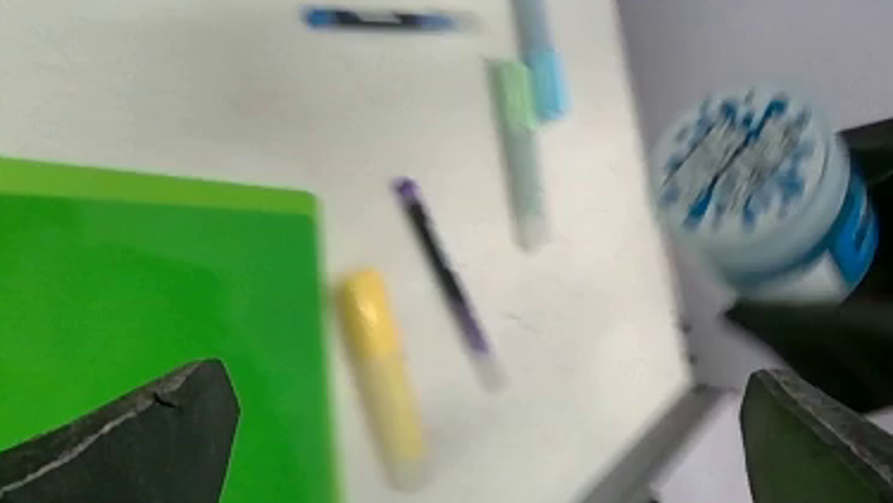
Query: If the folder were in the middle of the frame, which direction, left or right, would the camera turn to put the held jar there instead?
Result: right
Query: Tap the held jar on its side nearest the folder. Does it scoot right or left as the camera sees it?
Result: right
